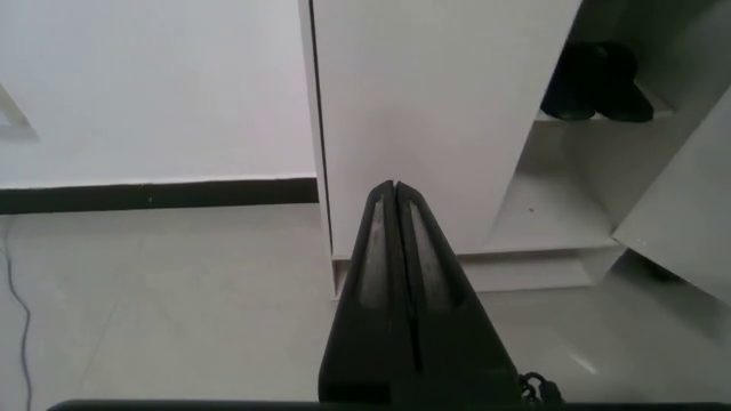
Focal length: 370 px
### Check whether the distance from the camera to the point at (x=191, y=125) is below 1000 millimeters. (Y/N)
Y

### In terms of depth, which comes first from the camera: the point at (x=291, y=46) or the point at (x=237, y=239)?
the point at (x=291, y=46)

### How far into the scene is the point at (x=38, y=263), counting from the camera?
around 817 millimeters

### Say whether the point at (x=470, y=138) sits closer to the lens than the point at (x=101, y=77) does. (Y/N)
Y

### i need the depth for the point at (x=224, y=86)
around 713 millimeters

